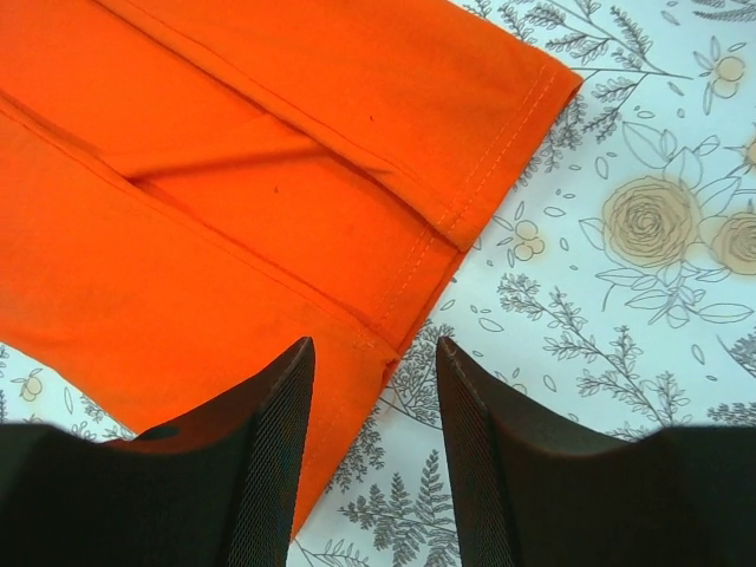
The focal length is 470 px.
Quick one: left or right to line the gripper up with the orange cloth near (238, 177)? left
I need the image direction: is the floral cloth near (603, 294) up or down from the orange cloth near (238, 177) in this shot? down
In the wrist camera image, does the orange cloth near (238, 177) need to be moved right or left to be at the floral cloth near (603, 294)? right
